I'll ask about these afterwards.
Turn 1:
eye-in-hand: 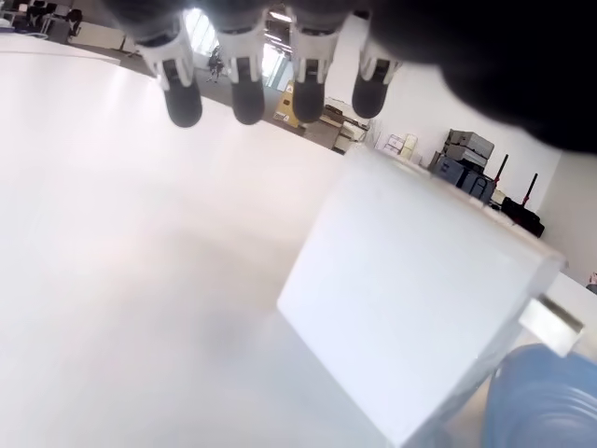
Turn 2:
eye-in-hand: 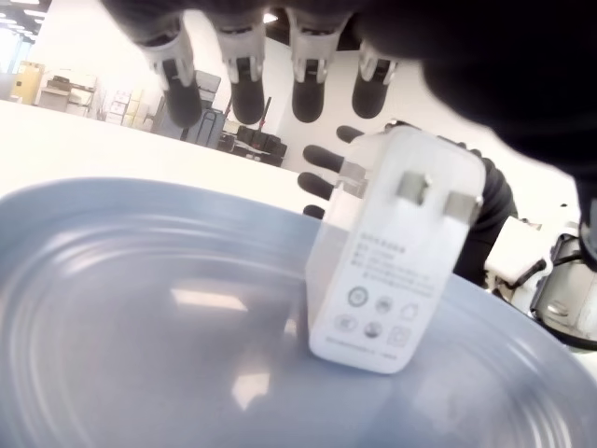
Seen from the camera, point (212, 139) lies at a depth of 5.07 m.
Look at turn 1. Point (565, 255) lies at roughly 4.34 m from the camera.
